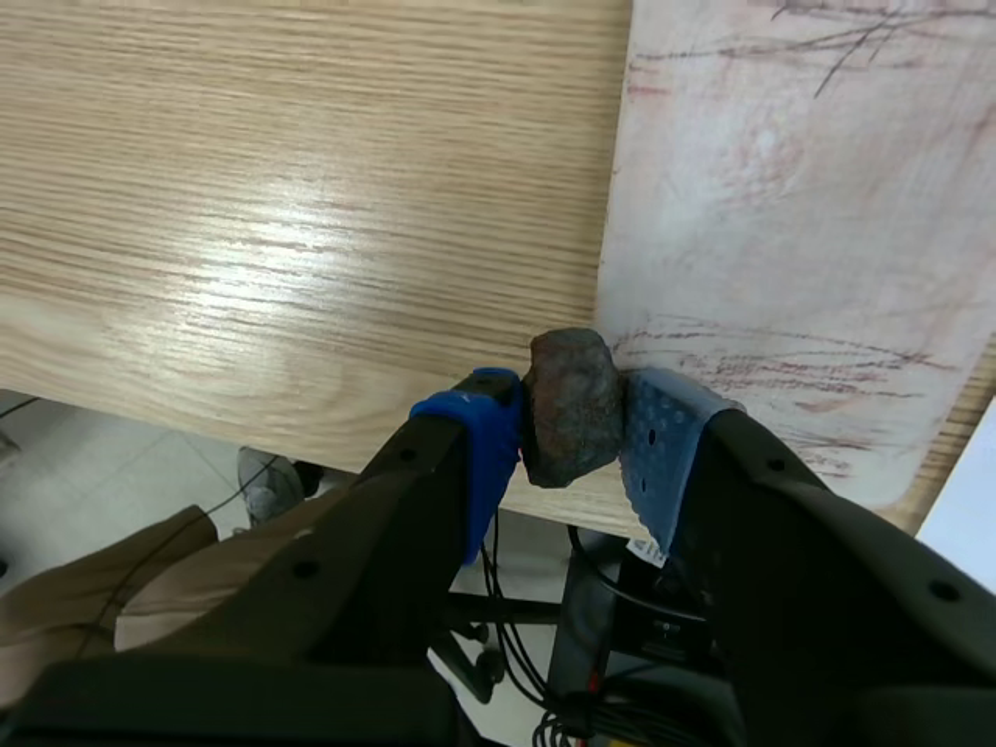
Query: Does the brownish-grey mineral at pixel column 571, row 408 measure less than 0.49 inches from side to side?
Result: Nope.
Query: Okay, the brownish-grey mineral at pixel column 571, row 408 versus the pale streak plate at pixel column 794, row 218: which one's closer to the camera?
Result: That would be the pale streak plate.
